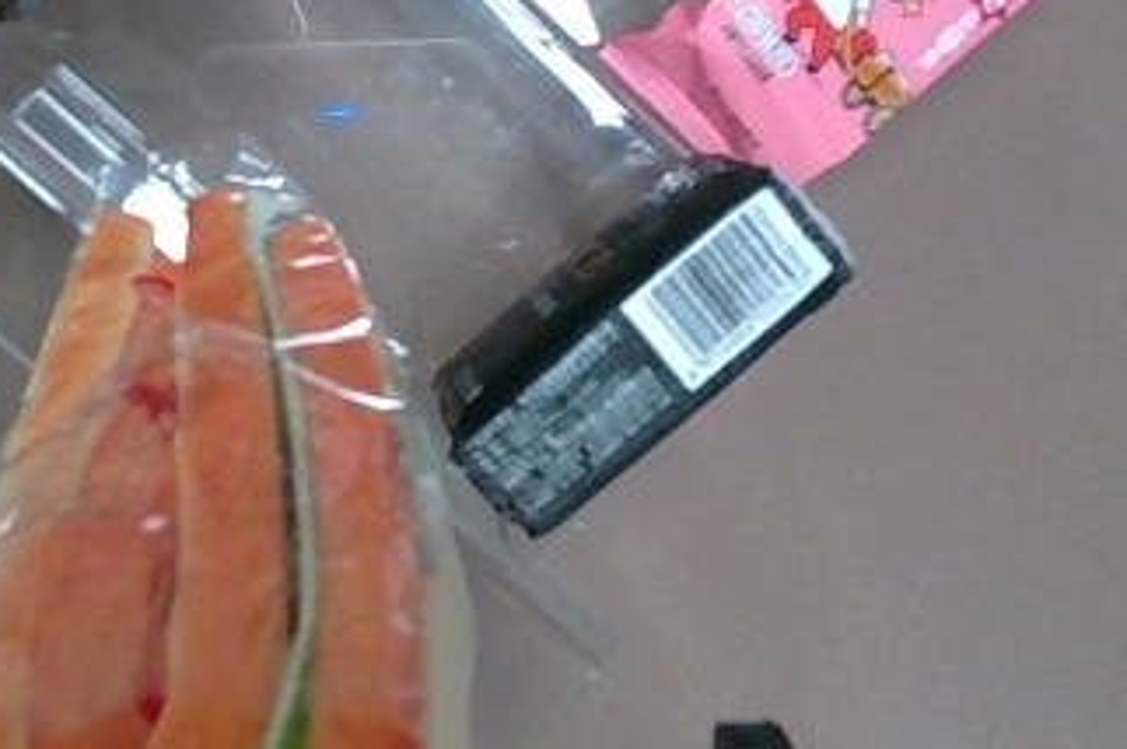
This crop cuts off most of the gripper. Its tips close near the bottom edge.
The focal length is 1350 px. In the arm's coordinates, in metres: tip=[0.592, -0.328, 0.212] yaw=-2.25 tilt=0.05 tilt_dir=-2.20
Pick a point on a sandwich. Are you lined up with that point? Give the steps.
Sandwich: pixel (197, 628)
Going straight down, the gripper lands at: (329, 737)
Offset right in the image ≈ -0.011 m
Offset up in the image ≈ 0.020 m
Image right, in the arm's axes = (cos(yaw), sin(yaw)) = (cos(-2.25), sin(-2.25)) = (-0.628, -0.778)
Image up, in the arm's axes = (-sin(yaw), cos(yaw)) = (0.778, -0.628)
Move = offset right × image right + offset up × image up = -0.011 × (-0.628, -0.778) + 0.020 × (0.778, -0.628) = (0.022, -0.004) m
Target = tip + move = (0.592, -0.328) + (0.022, -0.004) = (0.614, -0.332) m
Length of the move = √(0.022² + (-0.004)²) = 0.022 m
Lined up (within 0.02 m)? 0.022 ≥ 0.02, so no
